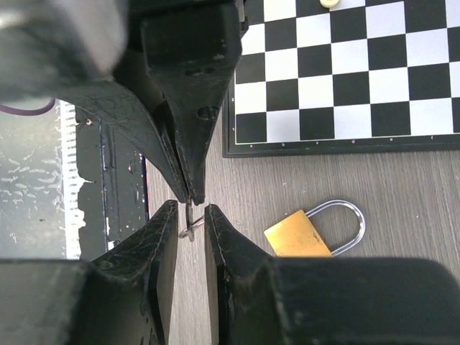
Quick check: if the gripper pushes 3.3 centimetres straight ahead, do the fingertips go beyond the padlock?
A: Yes
B: No
Answer: B
If the gripper's fingertips can go 60 centimetres, is the chessboard at (366, 75) too far away to reach in a straight line?
A: No
B: Yes
Answer: A
Relative to the padlock, is the gripper positioned on the left or the right in this image?
A: right
B: left
Answer: B
To reach the chessboard at (366, 75), which vertical direction in the picture must the padlock travel?
A: up
B: down
Answer: A
